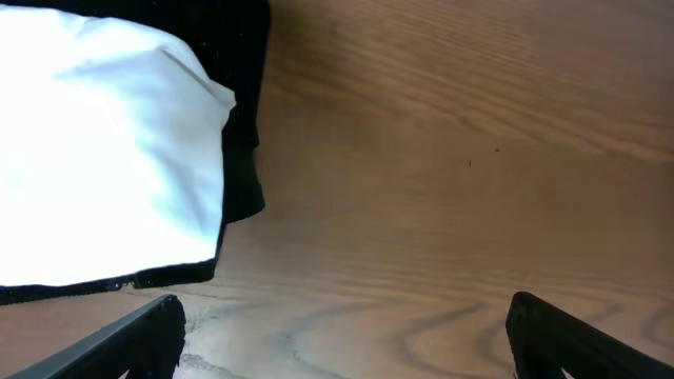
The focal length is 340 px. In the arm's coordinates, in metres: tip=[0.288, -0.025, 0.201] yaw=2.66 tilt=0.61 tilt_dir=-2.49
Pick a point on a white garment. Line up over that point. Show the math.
White garment: pixel (116, 106)
Where the gripper would land: (268, 248)
Offset right in the picture ≈ -0.091 m
Offset up in the picture ≈ 0.084 m
Picture right, in the arm's axes = (cos(yaw), sin(yaw)) = (cos(2.66), sin(2.66)) = (-0.886, 0.463)
Picture up, in the arm's axes = (-sin(yaw), cos(yaw)) = (-0.463, -0.886)
Move = offset right × picture right + offset up × picture up = -0.091 × (-0.886, 0.463) + 0.084 × (-0.463, -0.886) = (0.042, -0.117) m
New position = tip + move = (0.288, -0.025) + (0.042, -0.117) = (0.330, -0.142) m
Distance to move = √(0.042² + (-0.117)²) = 0.124 m
Lined up to begin with (within 0.02 m)? 0.124 ≥ 0.02, so no
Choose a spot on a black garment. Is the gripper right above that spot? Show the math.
Black garment: pixel (221, 26)
Where the gripper would land: (268, 248)
Offset right in the picture ≈ -0.045 m
Offset up in the picture ≈ 0.176 m
Picture right, in the arm's axes = (cos(yaw), sin(yaw)) = (cos(2.66), sin(2.66)) = (-0.886, 0.463)
Picture up, in the arm's axes = (-sin(yaw), cos(yaw)) = (-0.463, -0.886)
Move = offset right × picture right + offset up × picture up = -0.045 × (-0.886, 0.463) + 0.176 × (-0.463, -0.886) = (-0.042, -0.177) m
New position = tip + move = (0.288, -0.025) + (-0.042, -0.177) = (0.246, -0.202) m
Distance to move = √((-0.042)² + (-0.177)²) = 0.182 m
Lined up (within 0.02 m)? 0.182 ≥ 0.02, so no
